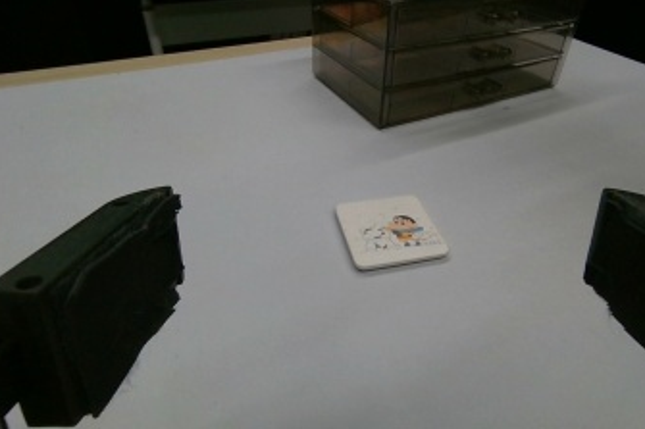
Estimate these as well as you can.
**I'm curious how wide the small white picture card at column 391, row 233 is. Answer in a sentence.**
The real width of the small white picture card at column 391, row 233 is roughly 55 mm.

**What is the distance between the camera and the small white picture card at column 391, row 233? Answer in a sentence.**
From the viewpoint of this photo, the small white picture card at column 391, row 233 is 253 mm away.

